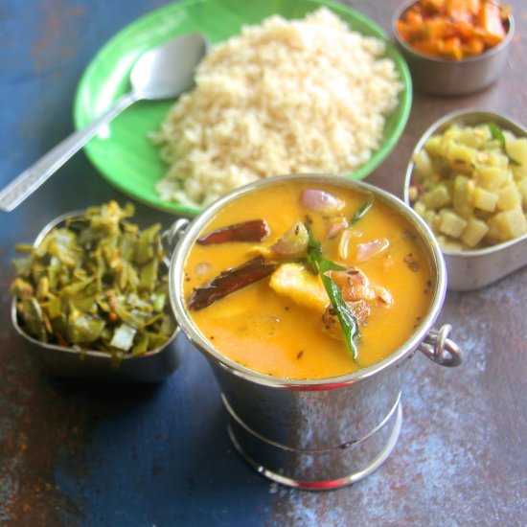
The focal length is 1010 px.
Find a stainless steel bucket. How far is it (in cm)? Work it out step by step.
Pixel: (317, 407)
Edges: (274, 177), (337, 485)
Apparent span = √((337 - 274)² + (485 - 177)²) = 314 px
Real span ≈ 13.4 cm
Distance = focal length · real span / apparent span = 1010 · 13.4 / 314 = 43.1 cm
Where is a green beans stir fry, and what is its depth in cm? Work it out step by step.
Pixel: (96, 286)
Edges: (17, 274), (167, 295)
Apparent span = √((167 - 17)² + (295 - 274)²) = 151 px
Real span ≈ 7.2 cm
Distance = focal length · real span / apparent span = 1010 · 7.2 / 151 = 48.2 cm
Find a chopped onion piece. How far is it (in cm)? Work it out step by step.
Pixel: (320, 201)
Edges: (300, 196), (343, 207)
Apparent span = √((343 - 300)² + (207 - 196)²) = 44 px
Real span ≈ 2.0 cm
Distance = focal length · real span / apparent span = 1010 · 2.0 / 44 = 45.9 cm
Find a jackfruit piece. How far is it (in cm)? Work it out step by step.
Pixel: (300, 286)
Edges: (274, 271), (327, 304)
Apparent span = √((327 - 274)² + (304 - 271)²) = 62 px
Real span ≈ 2.5 cm
Distance = focal length · real span / apparent span = 1010 · 2.5 / 62 = 40.7 cm
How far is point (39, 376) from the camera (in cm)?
50.3
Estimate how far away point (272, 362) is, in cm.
39.4
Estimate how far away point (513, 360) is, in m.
0.487
